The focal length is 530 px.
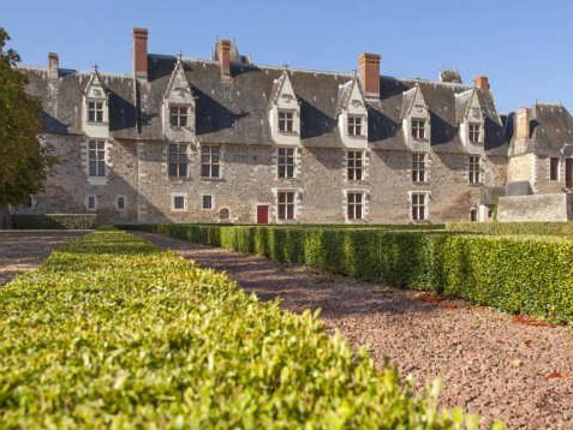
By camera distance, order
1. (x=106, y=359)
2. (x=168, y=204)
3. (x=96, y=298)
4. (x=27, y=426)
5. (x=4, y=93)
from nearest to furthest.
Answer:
(x=27, y=426), (x=106, y=359), (x=96, y=298), (x=4, y=93), (x=168, y=204)

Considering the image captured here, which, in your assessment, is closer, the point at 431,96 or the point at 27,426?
the point at 27,426

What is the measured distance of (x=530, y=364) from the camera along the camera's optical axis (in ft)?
15.2

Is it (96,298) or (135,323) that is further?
(96,298)

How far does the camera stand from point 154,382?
6.18 ft

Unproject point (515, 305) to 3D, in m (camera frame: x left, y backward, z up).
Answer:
(-3.00, -6.89, -1.18)

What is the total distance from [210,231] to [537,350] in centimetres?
1586

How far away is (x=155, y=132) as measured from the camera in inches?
1242

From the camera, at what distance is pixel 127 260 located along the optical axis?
20.9 feet

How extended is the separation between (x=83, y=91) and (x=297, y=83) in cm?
1341

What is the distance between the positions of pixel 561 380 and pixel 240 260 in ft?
33.5

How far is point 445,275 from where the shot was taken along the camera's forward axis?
320 inches

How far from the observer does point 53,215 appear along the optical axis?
2993 centimetres

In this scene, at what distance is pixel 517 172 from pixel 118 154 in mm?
26476

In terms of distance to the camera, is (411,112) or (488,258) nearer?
(488,258)

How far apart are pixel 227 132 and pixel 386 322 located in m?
27.6

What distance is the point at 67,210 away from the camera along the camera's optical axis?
3053cm

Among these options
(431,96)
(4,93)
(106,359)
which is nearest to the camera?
(106,359)

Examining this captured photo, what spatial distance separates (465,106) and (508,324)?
3360 centimetres

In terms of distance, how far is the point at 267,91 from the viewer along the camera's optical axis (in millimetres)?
34569

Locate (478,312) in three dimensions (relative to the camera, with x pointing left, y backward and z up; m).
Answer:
(-2.56, -7.02, -1.30)

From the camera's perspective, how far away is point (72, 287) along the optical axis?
414 centimetres

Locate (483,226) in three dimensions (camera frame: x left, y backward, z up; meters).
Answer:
(-9.10, -24.38, -0.52)
